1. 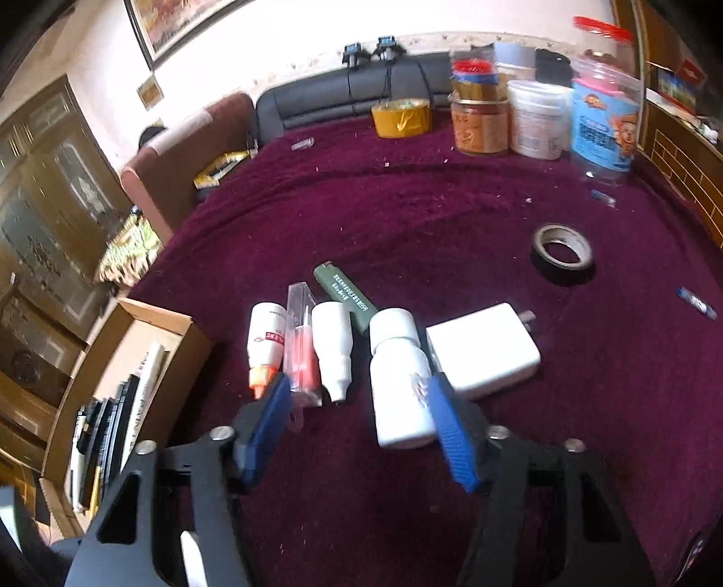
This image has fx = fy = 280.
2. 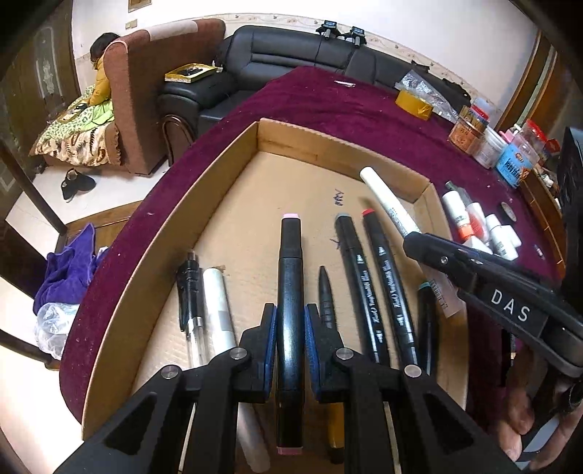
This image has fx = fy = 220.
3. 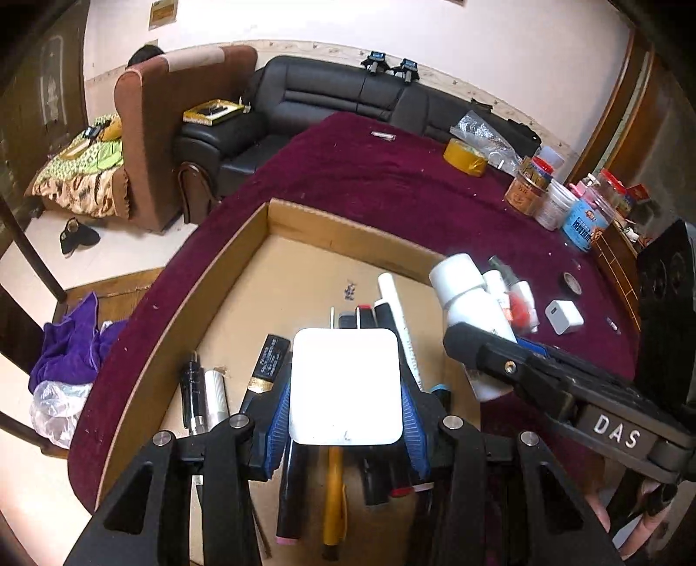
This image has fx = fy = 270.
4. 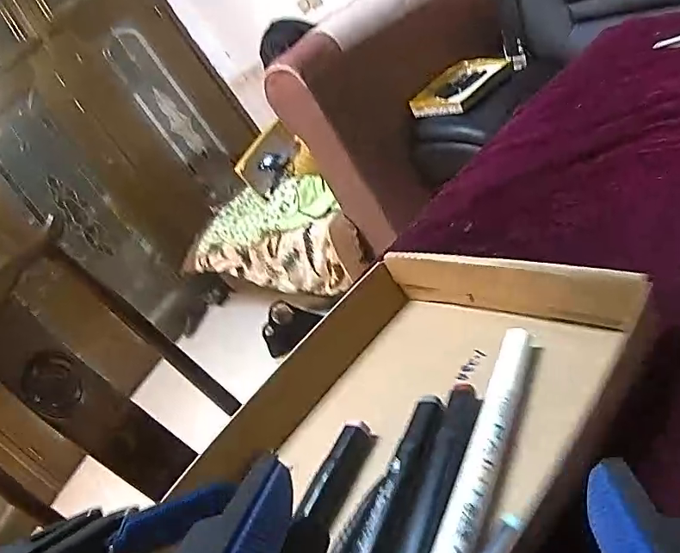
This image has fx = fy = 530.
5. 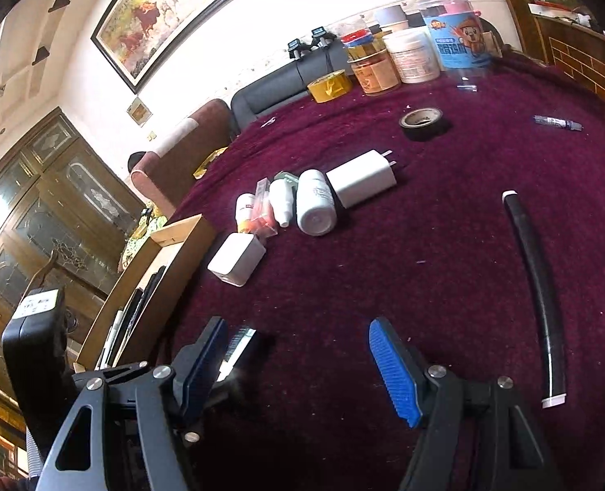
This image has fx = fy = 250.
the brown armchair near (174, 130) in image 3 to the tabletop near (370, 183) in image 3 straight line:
115.5 cm
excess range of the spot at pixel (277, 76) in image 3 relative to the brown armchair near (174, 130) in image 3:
20.5 cm
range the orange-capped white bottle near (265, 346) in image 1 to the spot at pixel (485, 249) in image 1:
19.4 cm
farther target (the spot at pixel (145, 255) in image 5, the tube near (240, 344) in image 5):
the spot at pixel (145, 255) in image 5
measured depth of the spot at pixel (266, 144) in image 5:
51.6 cm
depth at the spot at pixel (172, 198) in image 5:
137.0 cm
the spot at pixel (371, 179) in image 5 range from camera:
21.6 cm
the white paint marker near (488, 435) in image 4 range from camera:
22.8 cm
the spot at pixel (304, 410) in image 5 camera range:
13.3 cm
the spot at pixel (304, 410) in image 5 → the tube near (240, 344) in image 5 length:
6.9 cm
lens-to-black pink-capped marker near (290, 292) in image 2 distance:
12.3 cm
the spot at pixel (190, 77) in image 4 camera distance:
318.4 cm
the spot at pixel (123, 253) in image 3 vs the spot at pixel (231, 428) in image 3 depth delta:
97.4 cm
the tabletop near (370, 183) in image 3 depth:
37.8 cm
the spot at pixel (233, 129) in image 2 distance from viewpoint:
24.4 cm
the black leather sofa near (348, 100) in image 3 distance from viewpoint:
116.5 cm
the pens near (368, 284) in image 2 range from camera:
14.3 cm
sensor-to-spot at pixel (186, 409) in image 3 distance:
13.9 cm
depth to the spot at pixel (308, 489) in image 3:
13.4 cm
